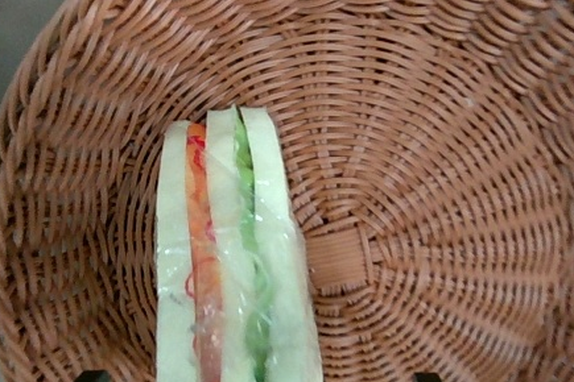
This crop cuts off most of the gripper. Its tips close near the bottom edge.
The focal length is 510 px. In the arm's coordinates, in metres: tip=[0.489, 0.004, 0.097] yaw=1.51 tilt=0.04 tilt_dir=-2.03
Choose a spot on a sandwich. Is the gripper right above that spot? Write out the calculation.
Sandwich: at (232, 328)
Spot straight below the gripper: (265, 379)
Offset right in the picture ≈ -0.010 m
Offset up in the picture ≈ 0.017 m
Picture right, in the arm's axes = (cos(yaw), sin(yaw)) = (cos(1.51), sin(1.51)) = (0.061, 0.998)
Picture up, in the arm's axes = (-sin(yaw), cos(yaw)) = (-0.998, 0.061)
Move = offset right × picture right + offset up × picture up = -0.010 × (0.061, 0.998) + 0.017 × (-0.998, 0.061) = (-0.018, -0.009) m
Goal = tip + move = (0.489, 0.004) + (-0.018, -0.009) = (0.471, -0.005) m
Distance to move = √((-0.018)² + (-0.009)²) = 0.02012 m
Lined up (within 0.02 m)? 0.02012 ≥ 0.02, so no
